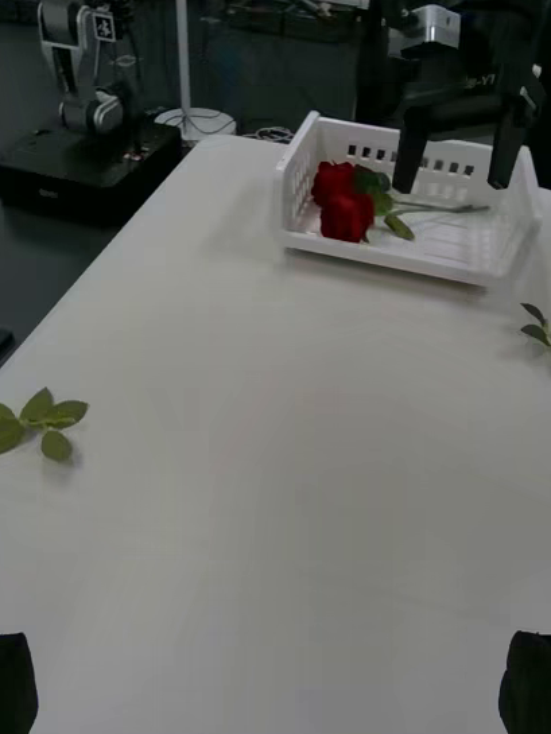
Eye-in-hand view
i need the depth for point (175, 321)
No need to be exact. Spell it out.
Sixty-eight centimetres.
I need to know if point (399, 182) is closer than 30 centimetres to the camera. (Y/N)
N.
Give me the depth of point (473, 602). No need to be exact. Spell it out.
Forty-four centimetres.
I'm checking: point (4, 216) further than 300 centimetres from the camera? (Y/N)
N.
Camera-to-point (35, 4) range? No need to be exact. Spell it out.
Four hundred twenty-three centimetres.
From where the camera is, is point (196, 521) the more distant one compared to point (255, 104)? (Y/N)
N.
